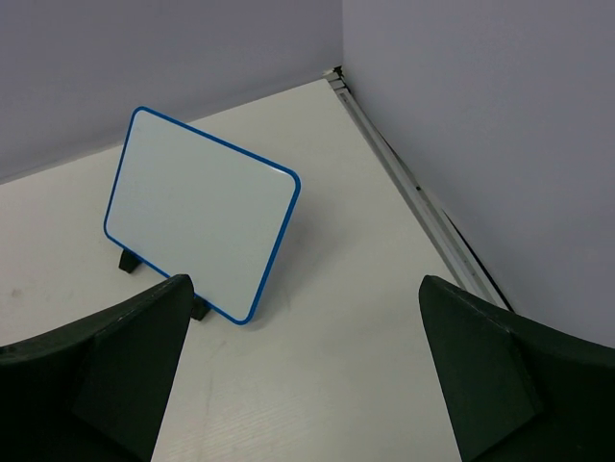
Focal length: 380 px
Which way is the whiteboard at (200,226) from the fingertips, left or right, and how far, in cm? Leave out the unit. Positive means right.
-13.9
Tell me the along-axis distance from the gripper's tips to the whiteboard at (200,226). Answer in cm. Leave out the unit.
25.2
